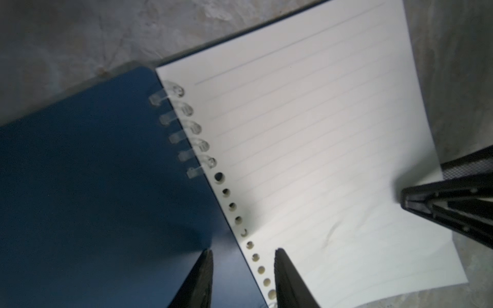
Query: Would the open notebook survive a crop that discards everything to the left of the gripper?
A: yes
B: no
Result: B: no
Query: If objects were handed over in order from the top of the image to the bottom, which of the lined page or the open notebook would be handed over first?
A: the open notebook
B: the lined page
Result: B: the lined page
Query: Suppose I rotate this shot 90° clockwise to make it portrait. Will the lined page sit higher or lower in the frame than the open notebook?
A: higher
B: lower
Result: B: lower
Query: If a loop walks image rows from top to bottom, which of the lined page or the open notebook does it hit last?
A: the lined page
B: the open notebook
Result: B: the open notebook
